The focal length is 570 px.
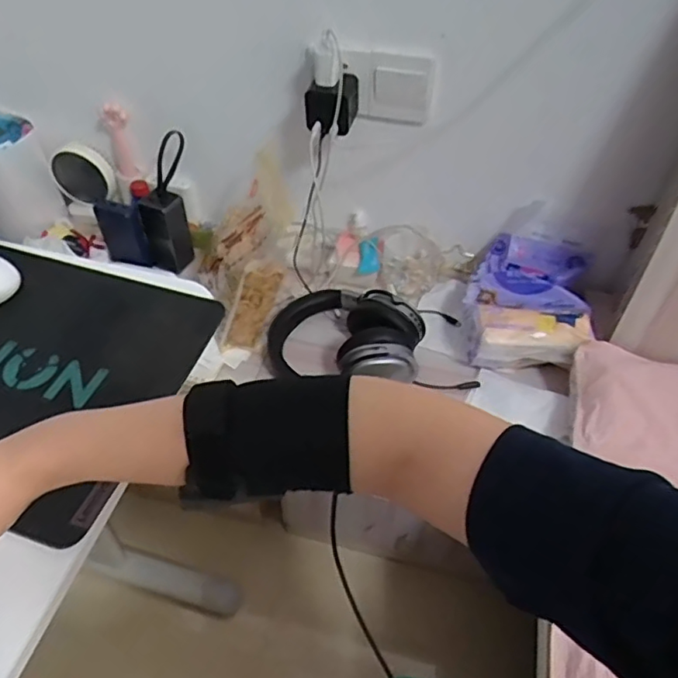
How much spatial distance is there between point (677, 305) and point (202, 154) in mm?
794

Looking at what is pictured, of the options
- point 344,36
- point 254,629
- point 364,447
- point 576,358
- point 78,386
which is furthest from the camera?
point 254,629

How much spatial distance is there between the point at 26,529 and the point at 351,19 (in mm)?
742

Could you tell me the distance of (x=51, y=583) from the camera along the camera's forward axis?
1.260ft

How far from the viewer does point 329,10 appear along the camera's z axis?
0.797m

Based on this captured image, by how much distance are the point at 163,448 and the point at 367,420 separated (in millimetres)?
115

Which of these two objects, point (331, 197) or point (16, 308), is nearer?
point (16, 308)

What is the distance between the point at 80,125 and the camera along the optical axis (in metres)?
1.028

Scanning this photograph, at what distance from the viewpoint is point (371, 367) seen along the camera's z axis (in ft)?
2.474

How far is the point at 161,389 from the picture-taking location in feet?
1.589

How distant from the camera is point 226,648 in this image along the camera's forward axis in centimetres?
128.1

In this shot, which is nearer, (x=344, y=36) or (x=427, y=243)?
(x=344, y=36)

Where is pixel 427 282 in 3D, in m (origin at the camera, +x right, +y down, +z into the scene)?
(0.145, -0.093, 0.946)

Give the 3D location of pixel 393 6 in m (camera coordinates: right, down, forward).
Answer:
(0.069, -0.417, 0.720)

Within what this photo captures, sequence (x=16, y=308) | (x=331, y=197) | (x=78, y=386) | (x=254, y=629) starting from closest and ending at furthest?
(x=78, y=386) < (x=16, y=308) < (x=331, y=197) < (x=254, y=629)

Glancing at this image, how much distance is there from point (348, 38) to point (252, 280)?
0.398 metres

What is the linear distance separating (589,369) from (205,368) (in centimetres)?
52.7

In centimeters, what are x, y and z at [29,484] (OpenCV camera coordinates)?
(-17.0, 8.0, 31.6)

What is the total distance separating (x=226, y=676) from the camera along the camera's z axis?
1269 mm

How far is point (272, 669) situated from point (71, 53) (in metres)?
1.292

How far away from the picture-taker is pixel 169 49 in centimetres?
91.5

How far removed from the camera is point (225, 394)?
33.6 centimetres

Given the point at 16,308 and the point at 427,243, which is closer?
the point at 16,308
